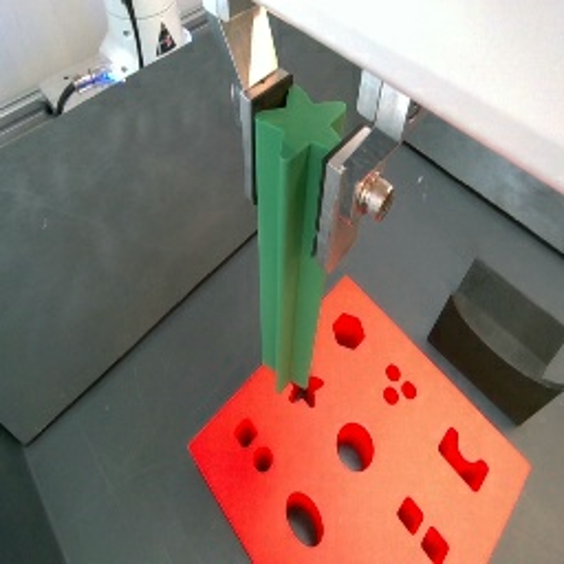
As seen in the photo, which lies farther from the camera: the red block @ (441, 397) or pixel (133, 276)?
pixel (133, 276)
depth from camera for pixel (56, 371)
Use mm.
about 373 mm
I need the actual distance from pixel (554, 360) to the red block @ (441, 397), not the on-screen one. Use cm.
about 18.6 cm
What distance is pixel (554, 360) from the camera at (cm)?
about 42.0 cm
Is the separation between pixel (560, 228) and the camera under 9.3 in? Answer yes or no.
no
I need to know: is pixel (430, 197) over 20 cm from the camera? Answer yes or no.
yes
